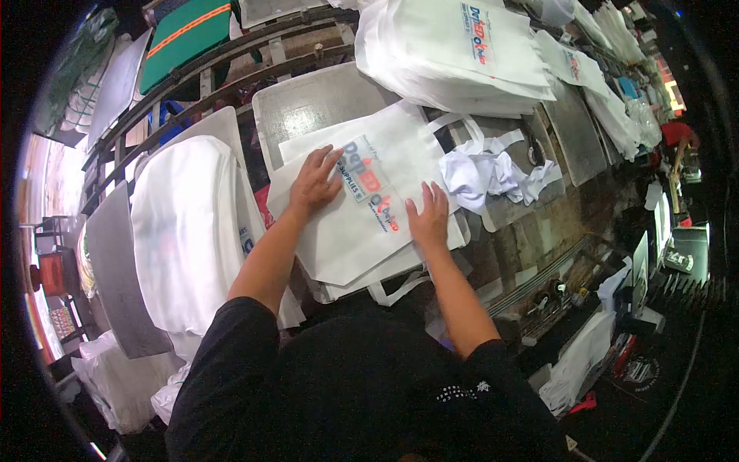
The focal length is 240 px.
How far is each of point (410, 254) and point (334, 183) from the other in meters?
0.231

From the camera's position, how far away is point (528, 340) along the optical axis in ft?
4.786

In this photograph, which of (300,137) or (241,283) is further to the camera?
(300,137)

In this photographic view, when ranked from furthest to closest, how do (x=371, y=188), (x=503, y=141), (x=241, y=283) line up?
(x=503, y=141)
(x=371, y=188)
(x=241, y=283)

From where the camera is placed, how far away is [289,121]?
48.4 centimetres

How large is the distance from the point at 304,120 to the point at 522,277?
1.706m

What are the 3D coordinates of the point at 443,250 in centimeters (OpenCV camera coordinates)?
(11.6, 4.2, 44.7)

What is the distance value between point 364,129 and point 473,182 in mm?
276

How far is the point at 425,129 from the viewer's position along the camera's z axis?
53.3cm

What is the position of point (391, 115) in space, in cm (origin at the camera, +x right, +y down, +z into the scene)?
(1.8, -26.3, 50.9)

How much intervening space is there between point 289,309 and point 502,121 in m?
0.745

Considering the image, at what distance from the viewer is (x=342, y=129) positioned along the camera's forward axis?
500mm

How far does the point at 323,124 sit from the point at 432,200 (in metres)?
0.302

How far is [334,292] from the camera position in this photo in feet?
1.653

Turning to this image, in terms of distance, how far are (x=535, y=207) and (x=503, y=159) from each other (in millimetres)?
191

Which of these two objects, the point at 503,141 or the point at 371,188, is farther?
the point at 503,141

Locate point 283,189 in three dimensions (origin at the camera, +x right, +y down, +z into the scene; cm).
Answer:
(-21.3, -8.2, 46.8)

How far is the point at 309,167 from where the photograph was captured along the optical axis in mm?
440

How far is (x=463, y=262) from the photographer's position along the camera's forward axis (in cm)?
138.8

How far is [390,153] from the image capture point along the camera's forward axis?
519 millimetres

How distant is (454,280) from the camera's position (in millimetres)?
407

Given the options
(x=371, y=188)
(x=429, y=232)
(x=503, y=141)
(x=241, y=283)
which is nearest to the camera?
(x=241, y=283)
